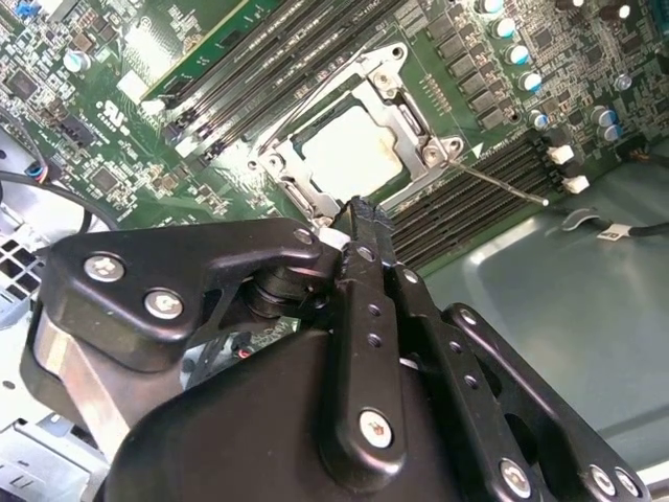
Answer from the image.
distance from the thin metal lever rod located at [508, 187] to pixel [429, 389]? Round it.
17 cm
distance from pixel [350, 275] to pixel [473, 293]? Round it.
14 cm
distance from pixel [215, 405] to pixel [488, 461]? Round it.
4 cm
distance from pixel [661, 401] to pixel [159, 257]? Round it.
16 cm
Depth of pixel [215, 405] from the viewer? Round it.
6 cm
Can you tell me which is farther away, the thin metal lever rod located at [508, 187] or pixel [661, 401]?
The thin metal lever rod located at [508, 187]
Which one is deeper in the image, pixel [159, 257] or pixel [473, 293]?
Pixel [473, 293]
